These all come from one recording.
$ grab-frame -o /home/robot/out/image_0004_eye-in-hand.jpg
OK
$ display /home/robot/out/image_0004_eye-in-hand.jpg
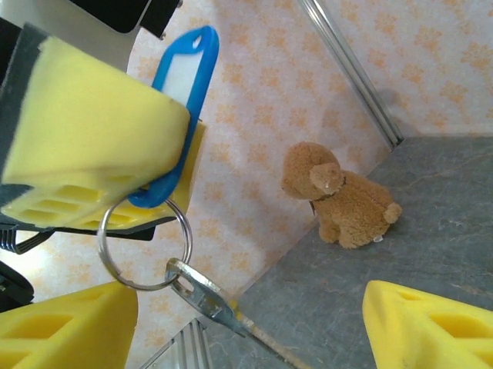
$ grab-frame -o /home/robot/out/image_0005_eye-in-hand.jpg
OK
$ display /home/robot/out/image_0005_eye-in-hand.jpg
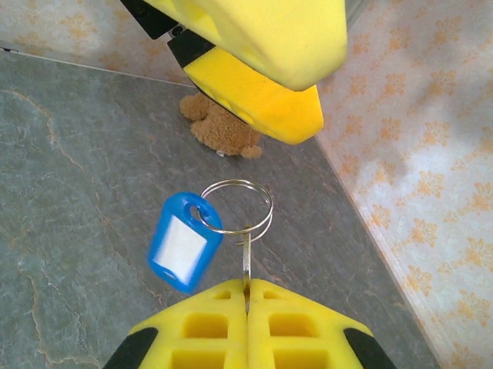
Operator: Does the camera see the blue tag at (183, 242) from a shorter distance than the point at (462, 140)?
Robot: yes
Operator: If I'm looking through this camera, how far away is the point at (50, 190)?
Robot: 15.6 in
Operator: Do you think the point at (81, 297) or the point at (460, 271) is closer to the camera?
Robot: the point at (81, 297)
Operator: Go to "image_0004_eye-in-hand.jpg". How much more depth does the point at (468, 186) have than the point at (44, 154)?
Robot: 18.1 in
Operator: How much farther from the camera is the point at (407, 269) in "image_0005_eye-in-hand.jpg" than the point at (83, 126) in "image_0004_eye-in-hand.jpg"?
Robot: 21.1 in
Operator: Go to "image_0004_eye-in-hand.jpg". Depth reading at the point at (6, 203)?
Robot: 2.9 in
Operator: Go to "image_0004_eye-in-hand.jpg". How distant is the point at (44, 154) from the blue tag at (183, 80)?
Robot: 1.3 in
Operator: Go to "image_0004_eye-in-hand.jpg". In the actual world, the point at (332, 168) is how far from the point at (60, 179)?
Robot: 18.5 in
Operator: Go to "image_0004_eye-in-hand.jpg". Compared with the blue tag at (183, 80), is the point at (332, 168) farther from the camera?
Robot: yes
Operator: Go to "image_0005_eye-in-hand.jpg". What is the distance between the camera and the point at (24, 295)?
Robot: 12.5 in
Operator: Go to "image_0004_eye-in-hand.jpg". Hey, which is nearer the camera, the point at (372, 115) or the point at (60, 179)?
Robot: the point at (60, 179)
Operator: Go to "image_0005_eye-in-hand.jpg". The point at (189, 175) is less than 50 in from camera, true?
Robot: yes
